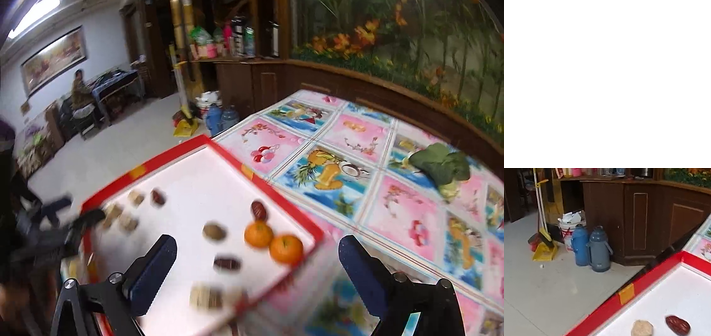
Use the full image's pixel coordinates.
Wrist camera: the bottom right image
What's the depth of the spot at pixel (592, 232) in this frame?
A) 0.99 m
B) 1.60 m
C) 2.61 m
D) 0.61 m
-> B)
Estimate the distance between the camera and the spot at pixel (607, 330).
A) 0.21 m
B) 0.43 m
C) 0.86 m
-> A)
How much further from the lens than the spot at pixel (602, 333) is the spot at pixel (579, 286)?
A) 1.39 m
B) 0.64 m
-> A)
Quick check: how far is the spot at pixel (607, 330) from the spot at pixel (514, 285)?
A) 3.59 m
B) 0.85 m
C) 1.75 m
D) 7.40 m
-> C)
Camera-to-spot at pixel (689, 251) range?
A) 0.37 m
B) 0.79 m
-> A)
